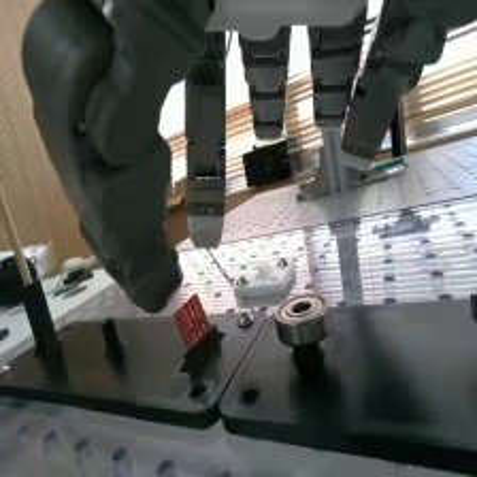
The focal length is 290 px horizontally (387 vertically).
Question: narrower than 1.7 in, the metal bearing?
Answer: Yes

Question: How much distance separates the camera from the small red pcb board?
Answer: 6 in

